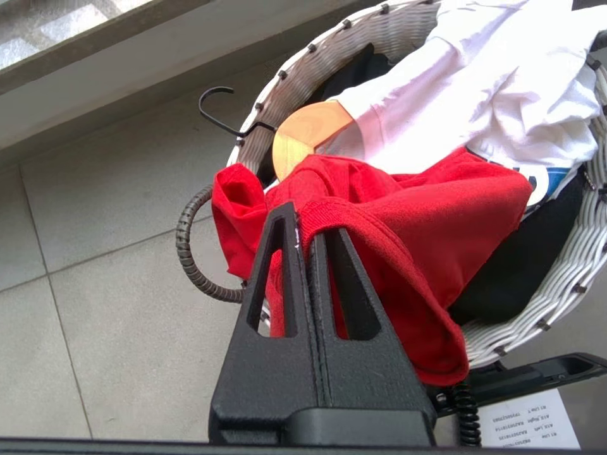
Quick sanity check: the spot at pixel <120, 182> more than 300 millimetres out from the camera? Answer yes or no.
Yes.

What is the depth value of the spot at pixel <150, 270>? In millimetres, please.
771 millimetres or so.

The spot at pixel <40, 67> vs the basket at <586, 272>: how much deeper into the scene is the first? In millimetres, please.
150 millimetres farther.

